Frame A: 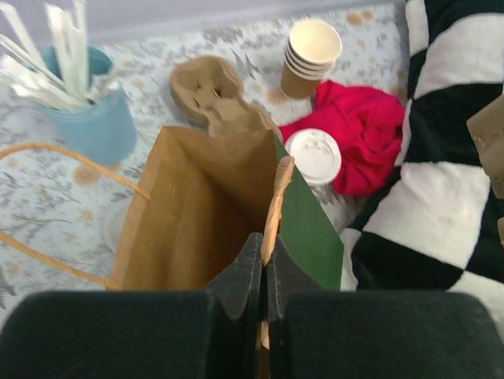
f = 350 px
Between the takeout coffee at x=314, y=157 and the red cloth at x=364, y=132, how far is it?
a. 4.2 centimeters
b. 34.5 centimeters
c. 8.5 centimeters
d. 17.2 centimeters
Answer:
d
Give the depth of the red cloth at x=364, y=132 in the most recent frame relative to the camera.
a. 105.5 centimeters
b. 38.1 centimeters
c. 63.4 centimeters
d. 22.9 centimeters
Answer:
c
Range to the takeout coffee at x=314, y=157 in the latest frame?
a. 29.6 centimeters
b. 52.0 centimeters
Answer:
b
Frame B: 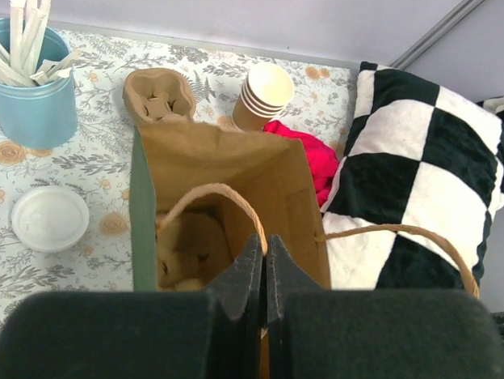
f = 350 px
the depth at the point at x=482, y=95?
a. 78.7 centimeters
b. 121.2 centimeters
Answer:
a
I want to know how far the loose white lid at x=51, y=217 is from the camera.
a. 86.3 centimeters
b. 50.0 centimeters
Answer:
b
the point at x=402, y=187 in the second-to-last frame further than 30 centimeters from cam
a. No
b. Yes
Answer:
b
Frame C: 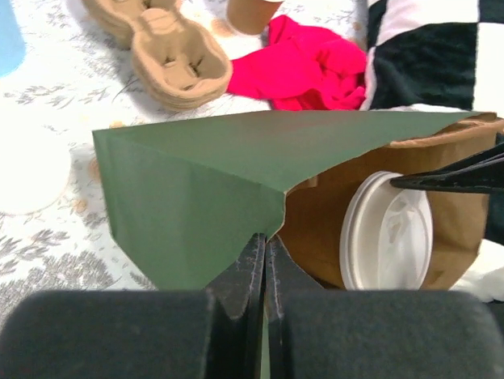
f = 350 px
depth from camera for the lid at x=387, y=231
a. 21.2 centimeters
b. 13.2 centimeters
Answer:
a
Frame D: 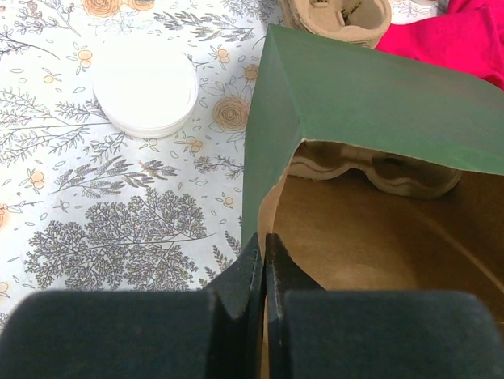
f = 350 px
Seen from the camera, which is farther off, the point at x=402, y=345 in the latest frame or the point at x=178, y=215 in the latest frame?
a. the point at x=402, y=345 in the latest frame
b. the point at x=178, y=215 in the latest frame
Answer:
b
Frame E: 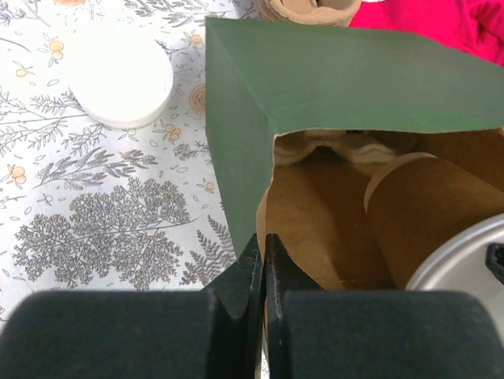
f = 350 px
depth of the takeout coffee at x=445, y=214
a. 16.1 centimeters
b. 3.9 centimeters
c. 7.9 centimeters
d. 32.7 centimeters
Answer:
a
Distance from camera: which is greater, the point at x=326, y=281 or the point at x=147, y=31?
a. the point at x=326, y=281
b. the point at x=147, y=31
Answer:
b
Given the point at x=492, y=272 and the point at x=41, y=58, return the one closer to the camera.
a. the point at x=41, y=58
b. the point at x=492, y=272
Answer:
b
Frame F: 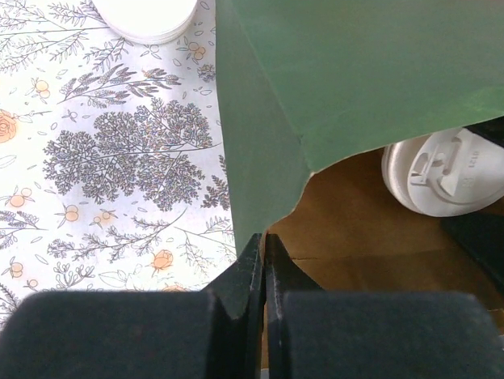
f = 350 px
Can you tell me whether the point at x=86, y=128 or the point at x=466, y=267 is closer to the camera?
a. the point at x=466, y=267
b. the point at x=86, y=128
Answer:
a
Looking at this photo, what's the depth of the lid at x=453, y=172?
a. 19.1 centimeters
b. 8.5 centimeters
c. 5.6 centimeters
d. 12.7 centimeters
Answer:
a
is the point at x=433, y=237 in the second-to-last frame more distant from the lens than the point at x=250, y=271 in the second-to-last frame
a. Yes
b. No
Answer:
a
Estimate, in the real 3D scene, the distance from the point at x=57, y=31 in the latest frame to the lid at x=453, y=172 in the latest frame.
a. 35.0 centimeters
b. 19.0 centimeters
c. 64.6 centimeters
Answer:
a
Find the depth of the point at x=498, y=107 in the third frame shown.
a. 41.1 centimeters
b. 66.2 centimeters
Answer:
a
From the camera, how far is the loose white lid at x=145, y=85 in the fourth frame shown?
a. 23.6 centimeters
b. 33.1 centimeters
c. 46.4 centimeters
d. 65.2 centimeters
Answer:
b
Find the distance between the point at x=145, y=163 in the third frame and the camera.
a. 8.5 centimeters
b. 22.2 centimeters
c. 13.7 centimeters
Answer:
b
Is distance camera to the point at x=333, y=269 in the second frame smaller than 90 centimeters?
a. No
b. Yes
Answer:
b
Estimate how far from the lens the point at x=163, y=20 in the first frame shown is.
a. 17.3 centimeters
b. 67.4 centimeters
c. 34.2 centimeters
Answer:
b
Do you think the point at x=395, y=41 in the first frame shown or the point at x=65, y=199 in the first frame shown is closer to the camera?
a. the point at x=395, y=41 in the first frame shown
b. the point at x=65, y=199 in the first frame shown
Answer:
b
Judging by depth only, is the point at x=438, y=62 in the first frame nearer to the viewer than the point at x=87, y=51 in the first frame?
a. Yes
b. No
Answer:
b
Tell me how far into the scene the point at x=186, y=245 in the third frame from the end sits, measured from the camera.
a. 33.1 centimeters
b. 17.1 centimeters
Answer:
a
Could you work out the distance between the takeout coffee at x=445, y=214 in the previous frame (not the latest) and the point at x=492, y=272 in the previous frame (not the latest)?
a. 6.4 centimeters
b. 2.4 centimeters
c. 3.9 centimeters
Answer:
c
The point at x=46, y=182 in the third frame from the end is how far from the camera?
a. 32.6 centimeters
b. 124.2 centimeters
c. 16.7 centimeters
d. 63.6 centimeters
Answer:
a
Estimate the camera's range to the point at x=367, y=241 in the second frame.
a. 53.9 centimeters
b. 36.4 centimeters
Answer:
a
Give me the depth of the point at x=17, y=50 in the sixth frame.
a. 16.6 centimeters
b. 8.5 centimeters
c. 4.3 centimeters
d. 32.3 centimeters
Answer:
d
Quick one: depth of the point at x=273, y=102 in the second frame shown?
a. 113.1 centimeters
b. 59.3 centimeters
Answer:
b
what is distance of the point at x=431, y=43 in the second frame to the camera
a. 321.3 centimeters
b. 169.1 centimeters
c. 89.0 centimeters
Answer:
c
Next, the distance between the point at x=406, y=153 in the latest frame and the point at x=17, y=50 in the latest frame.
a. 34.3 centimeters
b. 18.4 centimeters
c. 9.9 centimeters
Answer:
a
